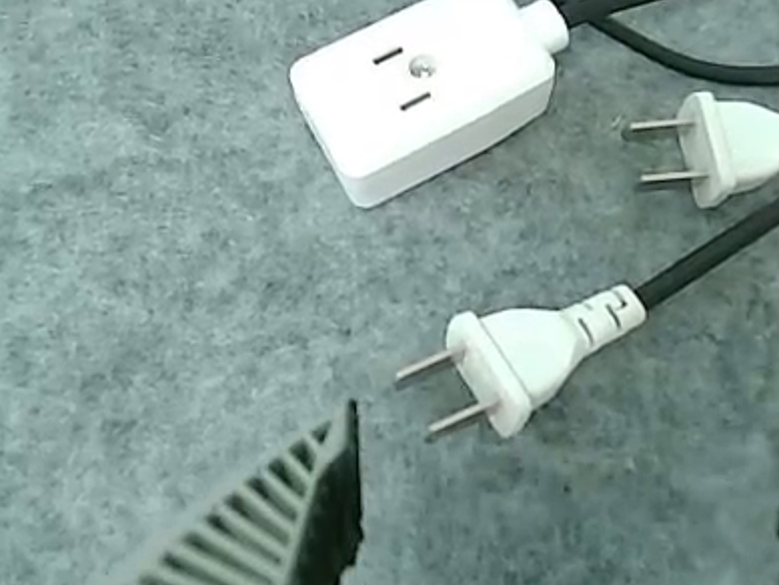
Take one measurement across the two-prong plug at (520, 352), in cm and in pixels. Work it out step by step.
True size ≈ 1.7 cm
Edges: (488, 315), (556, 392)
Size in pixels = √((556 − 488)² + (392 − 315)²) = 103 px
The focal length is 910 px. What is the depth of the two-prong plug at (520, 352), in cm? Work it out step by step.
Distance = focal length × true size ÷ size in pixels = 910 × 1.7 ÷ 103 = 15.0 cm
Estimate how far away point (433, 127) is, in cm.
16.0
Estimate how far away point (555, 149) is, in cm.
17.6
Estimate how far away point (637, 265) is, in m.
0.171
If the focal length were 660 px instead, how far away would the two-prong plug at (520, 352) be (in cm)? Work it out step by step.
Distance = focal length × true size ÷ size in pixels = 660 × 1.7 ÷ 103 = 10.9 cm
